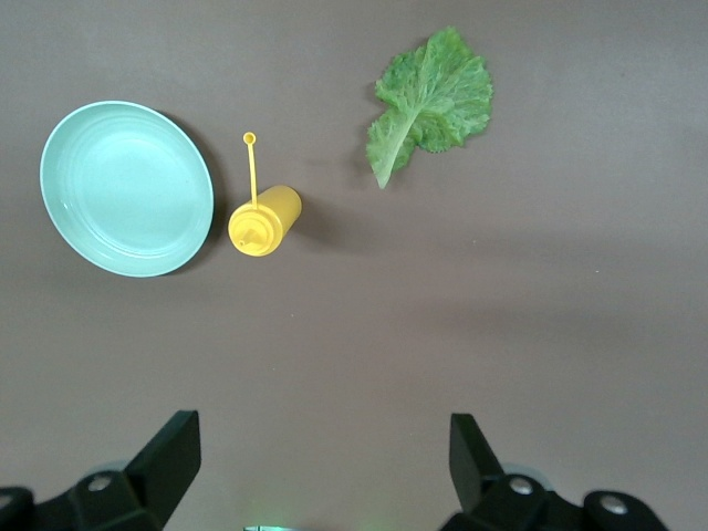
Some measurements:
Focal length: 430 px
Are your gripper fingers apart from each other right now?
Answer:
Yes, they're apart.
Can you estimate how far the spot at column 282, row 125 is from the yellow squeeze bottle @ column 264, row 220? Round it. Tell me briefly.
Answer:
About 17 centimetres, straight-line.
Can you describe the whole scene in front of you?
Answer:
Several items are spread out on a plain grey-brown surface, including a round pale-turquoise item on the left, a small yellow bottle beside it and a green leaf toward the upper right. Two black gripper fingers reach in from the bottom, and a bit of something greenish shows at the bottom edge between them.
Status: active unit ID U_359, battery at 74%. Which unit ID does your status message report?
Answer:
The status message reports unit ID U_359.
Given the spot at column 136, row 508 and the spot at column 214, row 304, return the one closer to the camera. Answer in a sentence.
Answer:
The spot at column 136, row 508 is nearer.
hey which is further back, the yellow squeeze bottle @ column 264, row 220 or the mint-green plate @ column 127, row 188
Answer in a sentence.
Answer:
The mint-green plate lies farther out.
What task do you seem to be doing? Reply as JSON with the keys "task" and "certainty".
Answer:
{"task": "possibly picking up or arranging food-related items on a tabletop", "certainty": "low"}
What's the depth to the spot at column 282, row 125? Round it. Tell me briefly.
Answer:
48 centimetres, roughly.
